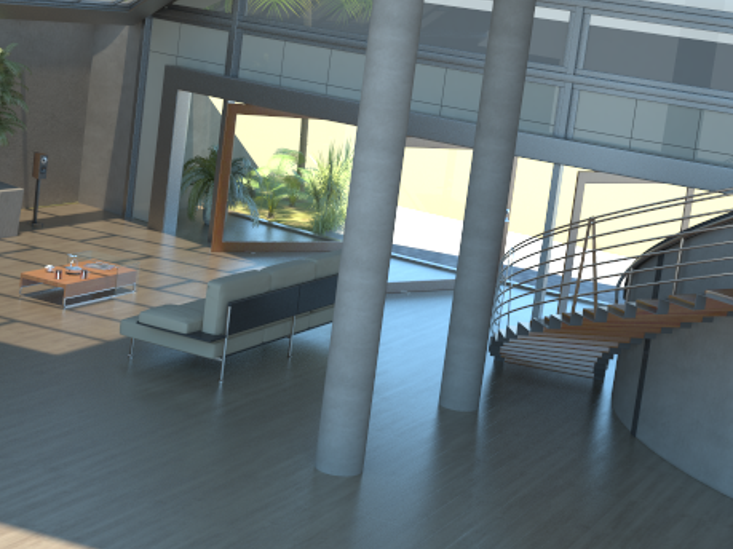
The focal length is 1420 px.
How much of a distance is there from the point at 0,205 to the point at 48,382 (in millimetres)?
5929

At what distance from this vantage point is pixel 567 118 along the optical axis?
16388 mm

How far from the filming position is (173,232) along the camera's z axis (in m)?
19.8

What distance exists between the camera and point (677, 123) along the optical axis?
1585cm

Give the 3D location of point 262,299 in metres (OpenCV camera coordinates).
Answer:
(-0.97, 0.23, 13.50)

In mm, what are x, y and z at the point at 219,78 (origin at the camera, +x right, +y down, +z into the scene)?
(-1932, -2587, 18771)

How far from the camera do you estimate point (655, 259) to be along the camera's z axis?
1278 centimetres

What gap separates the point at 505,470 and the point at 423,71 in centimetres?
699

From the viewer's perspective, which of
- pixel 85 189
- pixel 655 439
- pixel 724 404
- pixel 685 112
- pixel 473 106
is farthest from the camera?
pixel 85 189

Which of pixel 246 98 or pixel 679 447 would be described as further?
pixel 246 98

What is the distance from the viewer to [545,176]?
3150cm

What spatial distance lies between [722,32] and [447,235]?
4.48 metres

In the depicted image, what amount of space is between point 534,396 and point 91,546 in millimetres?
5709

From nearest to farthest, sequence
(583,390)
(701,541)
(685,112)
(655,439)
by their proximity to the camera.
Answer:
(701,541)
(655,439)
(583,390)
(685,112)

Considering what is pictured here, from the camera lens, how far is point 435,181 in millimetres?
17690

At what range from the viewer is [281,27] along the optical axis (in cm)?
1836

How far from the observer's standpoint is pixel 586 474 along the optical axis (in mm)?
11743

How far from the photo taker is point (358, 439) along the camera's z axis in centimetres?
1104

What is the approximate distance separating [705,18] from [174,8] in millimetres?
7659

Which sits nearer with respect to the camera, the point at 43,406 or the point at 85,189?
the point at 43,406

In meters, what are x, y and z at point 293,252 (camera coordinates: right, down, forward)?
(-0.99, -0.30, 19.41)

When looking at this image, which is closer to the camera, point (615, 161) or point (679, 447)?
point (679, 447)

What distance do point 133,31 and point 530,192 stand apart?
35.7ft
